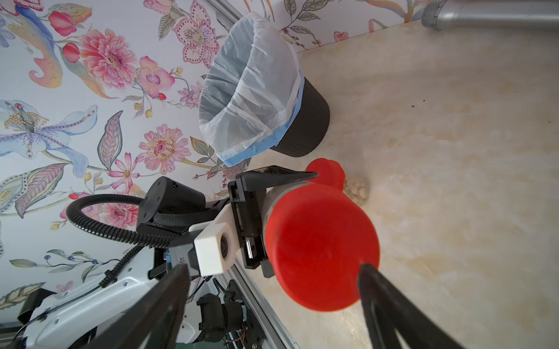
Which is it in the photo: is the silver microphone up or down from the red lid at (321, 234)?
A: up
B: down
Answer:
A: up
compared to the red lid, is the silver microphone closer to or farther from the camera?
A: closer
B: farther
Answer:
B: farther
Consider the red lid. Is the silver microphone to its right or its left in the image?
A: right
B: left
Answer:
A: right
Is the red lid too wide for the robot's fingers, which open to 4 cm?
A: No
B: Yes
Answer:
B: Yes
